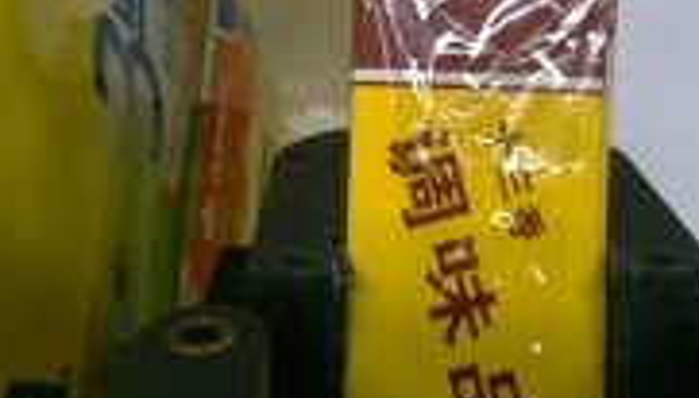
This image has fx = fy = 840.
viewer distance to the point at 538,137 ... 0.080 metres.
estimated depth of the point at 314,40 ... 0.238 metres.
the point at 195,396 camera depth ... 0.065 metres.
